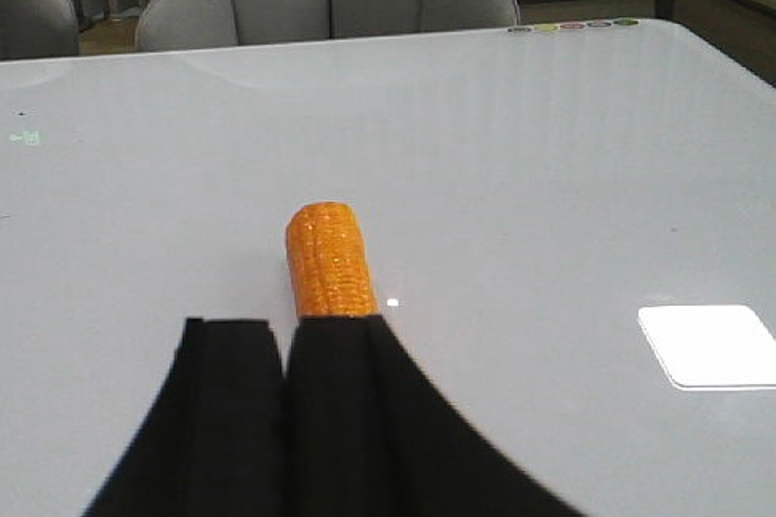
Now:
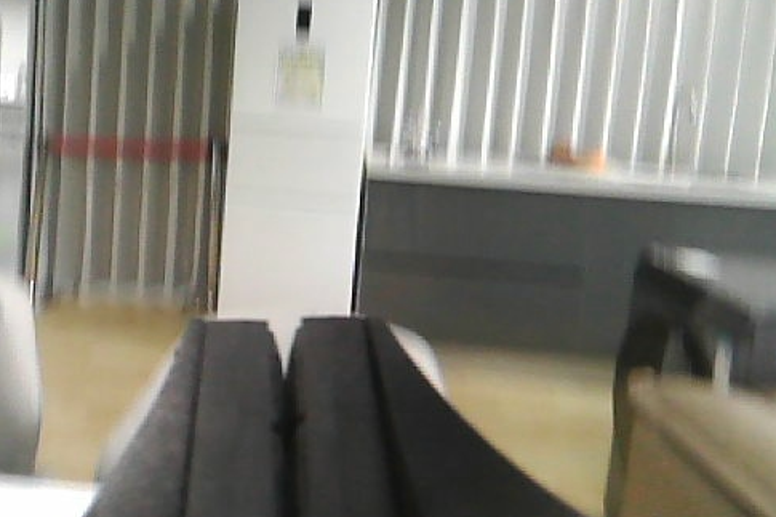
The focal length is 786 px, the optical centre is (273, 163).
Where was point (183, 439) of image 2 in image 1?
on the gripper
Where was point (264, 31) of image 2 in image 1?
out of view
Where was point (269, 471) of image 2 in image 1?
on the gripper
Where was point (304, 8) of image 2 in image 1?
out of view
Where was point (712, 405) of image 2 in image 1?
out of view
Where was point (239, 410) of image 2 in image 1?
on the gripper
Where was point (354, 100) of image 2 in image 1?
out of view
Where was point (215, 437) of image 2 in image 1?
on the gripper
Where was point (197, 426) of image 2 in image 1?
on the gripper
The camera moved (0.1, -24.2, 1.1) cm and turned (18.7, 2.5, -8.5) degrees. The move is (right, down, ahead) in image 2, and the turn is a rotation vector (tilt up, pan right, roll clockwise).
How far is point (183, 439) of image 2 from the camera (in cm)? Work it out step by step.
In image 1: it moves with the camera, so can't triangulate
Depth by eye ≈ 8.9 cm
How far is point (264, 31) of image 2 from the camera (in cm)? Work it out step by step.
In image 1: out of view, so can't triangulate
Depth by eye ≈ 304.1 cm
